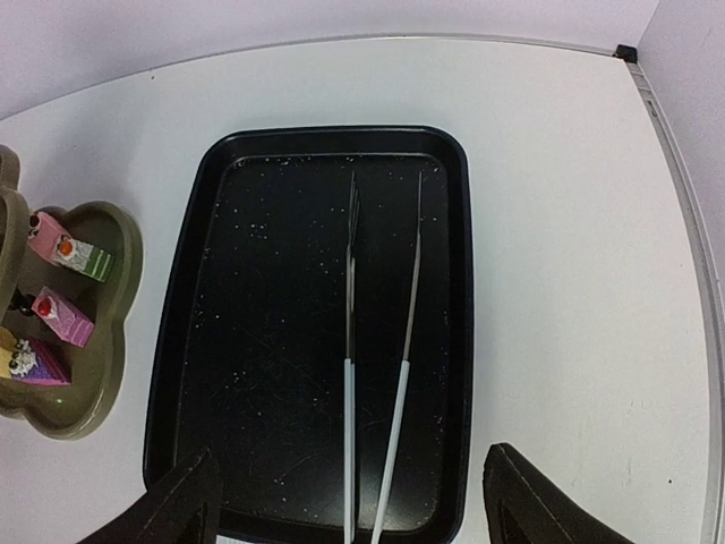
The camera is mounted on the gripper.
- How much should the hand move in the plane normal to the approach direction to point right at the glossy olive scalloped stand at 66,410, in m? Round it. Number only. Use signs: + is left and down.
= [0.28, 0.16]
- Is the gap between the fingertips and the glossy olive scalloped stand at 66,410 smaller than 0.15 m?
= no
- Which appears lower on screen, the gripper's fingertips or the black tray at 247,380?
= the gripper's fingertips
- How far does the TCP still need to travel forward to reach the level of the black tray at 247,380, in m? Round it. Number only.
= 0.16
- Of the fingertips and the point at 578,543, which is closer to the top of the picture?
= the fingertips
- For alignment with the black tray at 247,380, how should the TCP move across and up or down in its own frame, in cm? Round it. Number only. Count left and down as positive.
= [8, 11]
